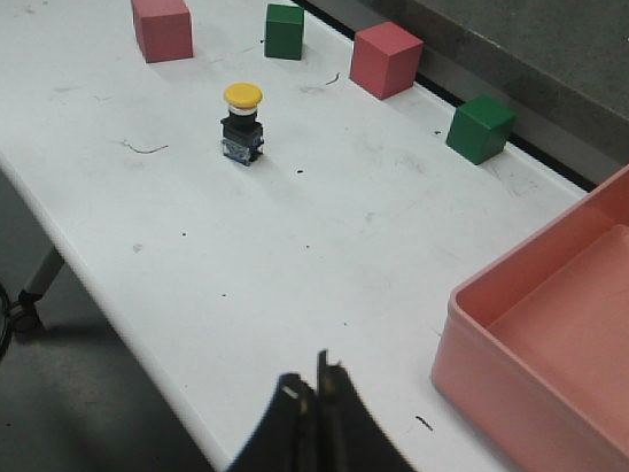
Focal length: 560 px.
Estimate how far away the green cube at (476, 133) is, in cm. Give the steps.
Real span ≈ 6.7 cm
Edge pixels: (465, 156), (494, 100)
Span in pixels = √((494 − 465)² + (156 − 100)²) = 63 px
Depth = focal length × real span ÷ span in pixels = 560 × 6.7 ÷ 63 = 59.6 cm
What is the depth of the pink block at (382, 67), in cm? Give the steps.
Real span ≈ 9.0 cm
Edge pixels: (377, 96), (392, 23)
Span in pixels = √((392 − 377)² + (96 − 23)²) = 75 px
Depth = focal length × real span ÷ span in pixels = 560 × 9.0 ÷ 75 = 67.2 cm
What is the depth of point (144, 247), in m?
0.511
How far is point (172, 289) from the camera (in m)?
0.483
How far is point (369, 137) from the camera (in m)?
0.649
